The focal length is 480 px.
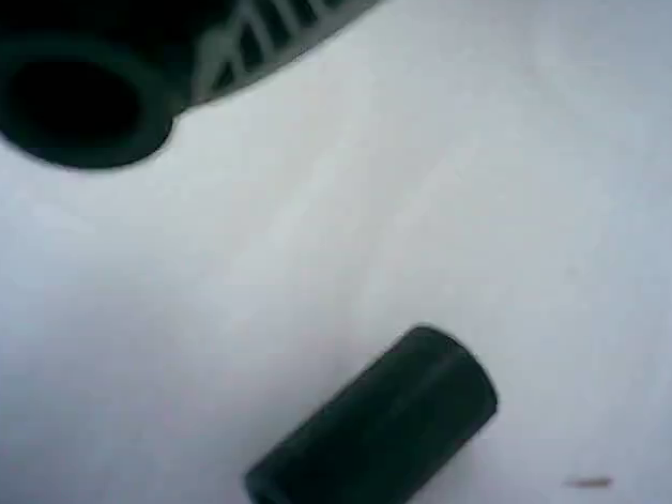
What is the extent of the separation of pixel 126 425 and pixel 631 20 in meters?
0.248

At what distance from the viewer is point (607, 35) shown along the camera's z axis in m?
0.169

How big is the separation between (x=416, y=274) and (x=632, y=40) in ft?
0.368

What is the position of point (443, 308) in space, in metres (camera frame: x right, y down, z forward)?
(0.044, 0.023, 0.200)

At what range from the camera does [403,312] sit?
0.660 ft

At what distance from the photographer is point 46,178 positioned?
185 mm

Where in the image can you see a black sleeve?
[73,101]

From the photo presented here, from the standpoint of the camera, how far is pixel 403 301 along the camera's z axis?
20.0cm

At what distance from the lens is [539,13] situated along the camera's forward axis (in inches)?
6.56

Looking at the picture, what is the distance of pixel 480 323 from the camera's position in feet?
0.663

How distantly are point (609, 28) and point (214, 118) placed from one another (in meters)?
0.142

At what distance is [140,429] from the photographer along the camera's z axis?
20.8 centimetres

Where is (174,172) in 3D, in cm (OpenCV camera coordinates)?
(-6.2, -3.0, 18.5)

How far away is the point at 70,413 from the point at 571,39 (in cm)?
24.2

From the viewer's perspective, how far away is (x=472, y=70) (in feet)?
0.568
